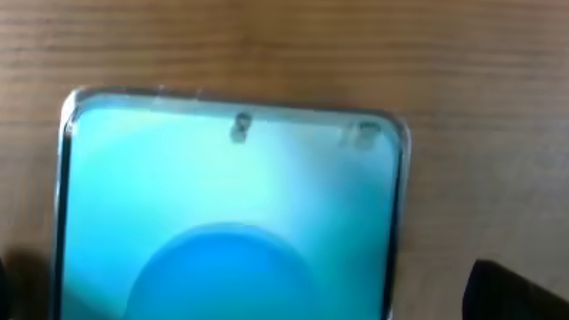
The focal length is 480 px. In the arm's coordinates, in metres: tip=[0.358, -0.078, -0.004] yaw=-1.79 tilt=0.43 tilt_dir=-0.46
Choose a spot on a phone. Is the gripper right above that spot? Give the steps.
Phone: pixel (232, 246)
Where the gripper would land: (237, 272)
Offset right in the image ≈ -0.001 m
Offset up in the image ≈ 0.006 m
Image right, in the arm's axes = (cos(yaw), sin(yaw)) = (cos(-1.79), sin(-1.79)) = (-0.217, -0.976)
Image up, in the arm's axes = (-sin(yaw), cos(yaw)) = (0.976, -0.217)
Move = offset right * image right + offset up * image up = -0.001 * (-0.217, -0.976) + 0.006 * (0.976, -0.217) = (0.006, 0.000) m
Goal = tip + move = (0.358, -0.078) + (0.006, 0.000) = (0.364, -0.078) m
Length of the move = sqrt(0.006^2 + 0.000^2) = 0.006 m
Lined up (within 0.02 m)? 0.006 < 0.02, so yes
